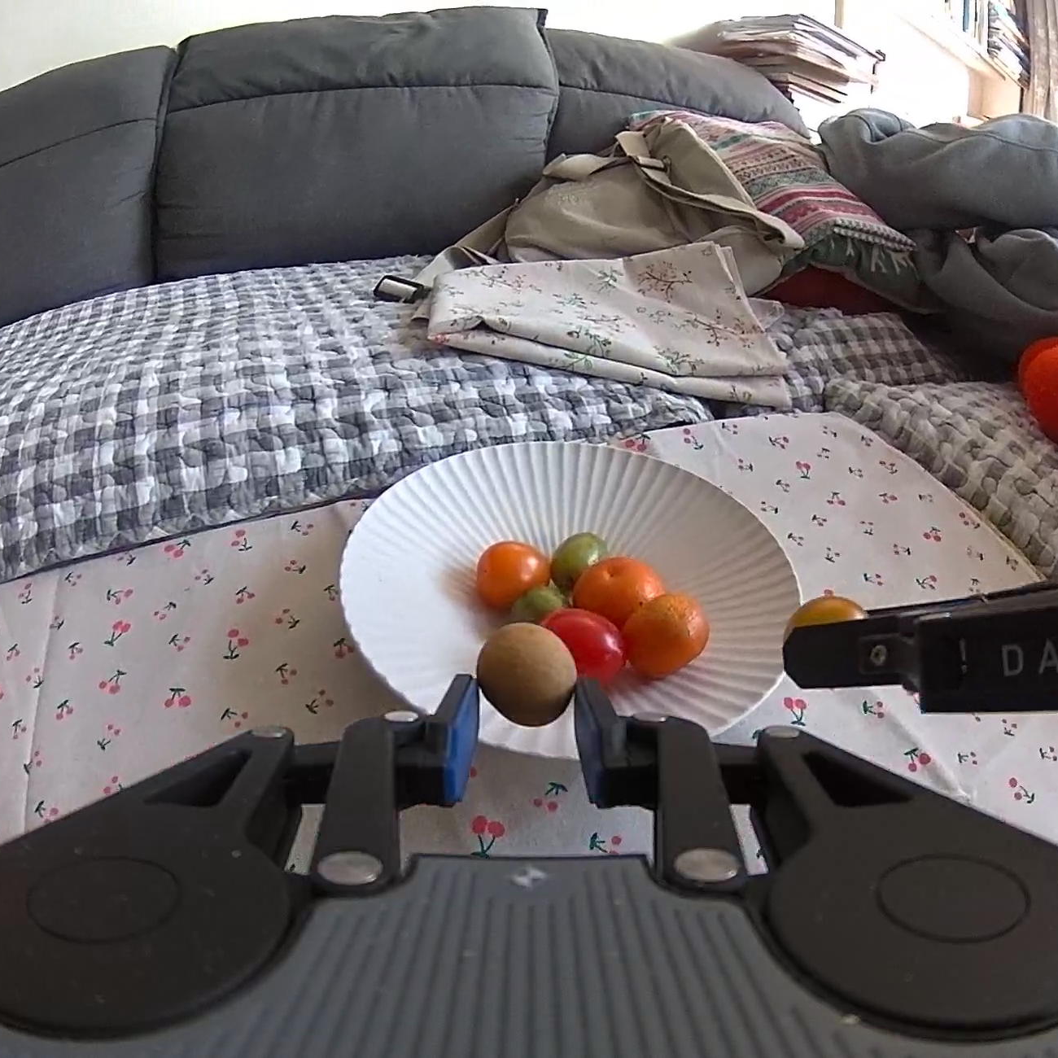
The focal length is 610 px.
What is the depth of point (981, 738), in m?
0.24
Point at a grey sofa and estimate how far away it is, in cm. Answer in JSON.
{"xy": [341, 139], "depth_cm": 66.2}
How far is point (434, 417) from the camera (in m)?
0.39
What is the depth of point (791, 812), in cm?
7.3
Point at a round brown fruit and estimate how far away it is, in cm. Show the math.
Pixel: (528, 674)
Edges: (491, 635), (562, 713)
Apparent span = √((562 − 491)² + (713 − 635)²) = 105 px
Physical span ≈ 2.7 cm
Depth = focal length × physical span ÷ apparent span = 610 × 2.7 ÷ 105 = 15.7 cm
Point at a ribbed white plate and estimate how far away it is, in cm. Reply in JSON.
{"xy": [707, 522], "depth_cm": 32.5}
